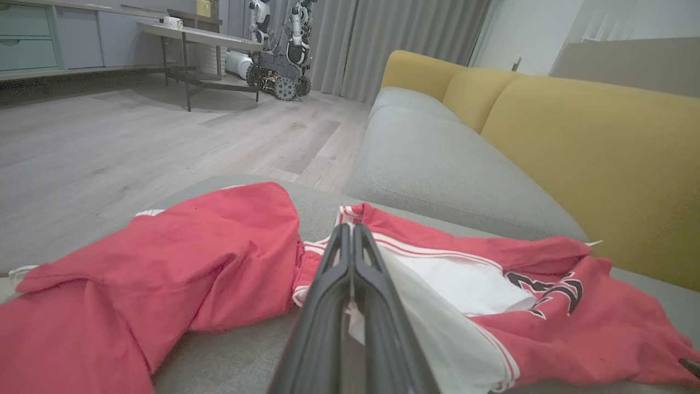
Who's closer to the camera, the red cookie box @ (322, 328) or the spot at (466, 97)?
This photo doesn't show any red cookie box.
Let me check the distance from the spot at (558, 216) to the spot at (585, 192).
0.16 meters.
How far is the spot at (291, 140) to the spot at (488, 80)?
1.24 meters.
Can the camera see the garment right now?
Yes.
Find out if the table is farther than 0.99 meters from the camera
Yes.
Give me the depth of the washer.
This image doesn't seem to have a washer in it.
